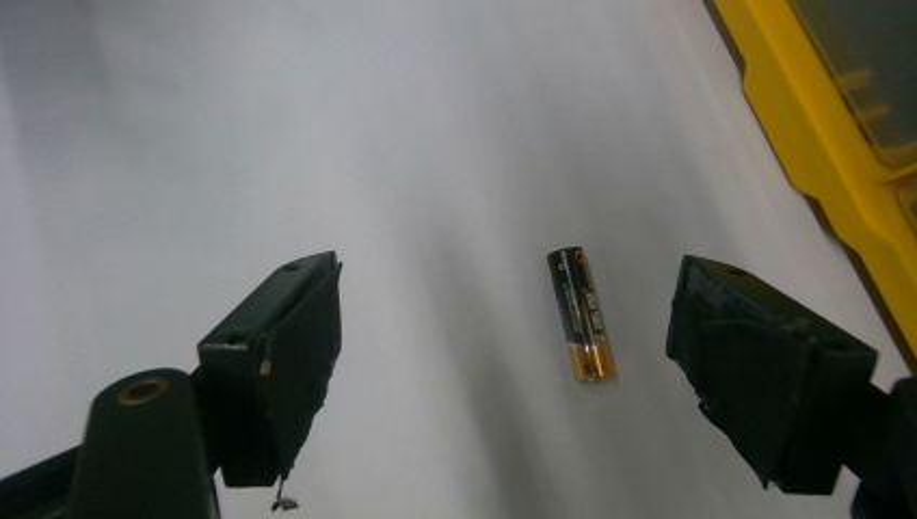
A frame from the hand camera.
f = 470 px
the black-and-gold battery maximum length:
4.8 cm
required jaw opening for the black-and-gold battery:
1.3 cm
